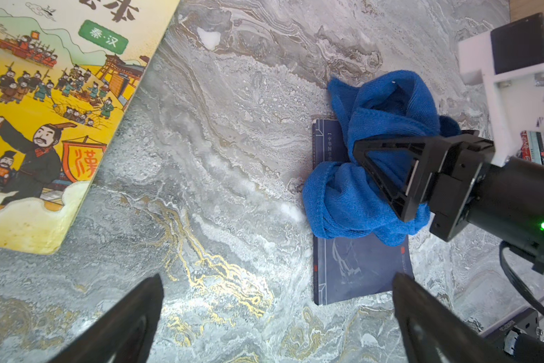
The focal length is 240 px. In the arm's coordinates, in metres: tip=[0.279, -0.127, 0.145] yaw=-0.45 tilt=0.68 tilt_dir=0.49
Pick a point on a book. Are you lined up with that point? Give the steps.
Book: at (54, 24)
Where the gripper would land if lowered straight down: (214, 221)
Gap right in the image ≈ -0.117 m
Gap up in the image ≈ 0.143 m
Image right, in the arm's axes = (cos(yaw), sin(yaw)) = (cos(-0.45), sin(-0.45)) = (0.900, -0.435)
Image up, in the arm's axes = (-sin(yaw), cos(yaw)) = (0.435, 0.900)
Move = gap right × image right + gap up × image up = -0.117 × (0.900, -0.435) + 0.143 × (0.435, 0.900) = (-0.043, 0.180) m
New position = tip + move = (0.279, -0.127) + (-0.043, 0.180) = (0.236, 0.053) m
Length of the move = √((-0.043)² + 0.180²) = 0.185 m
Lined up (within 0.02 m)? 0.185 ≥ 0.02, so no
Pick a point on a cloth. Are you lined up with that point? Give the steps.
Cloth: at (354, 213)
Where the gripper would land if lowered straight down: (214, 221)
Gap right in the image ≈ 0.118 m
Gap up in the image ≈ 0.006 m
Image right, in the arm's axes = (cos(yaw), sin(yaw)) = (cos(-0.45), sin(-0.45)) = (0.900, -0.435)
Image up, in the arm's axes = (-sin(yaw), cos(yaw)) = (0.435, 0.900)
Move = gap right × image right + gap up × image up = 0.118 × (0.900, -0.435) + 0.006 × (0.435, 0.900) = (0.109, -0.046) m
New position = tip + move = (0.279, -0.127) + (0.109, -0.046) = (0.388, -0.173) m
Length of the move = √(0.109² + (-0.046)²) = 0.118 m
Lined up (within 0.02 m)? 0.118 ≥ 0.02, so no
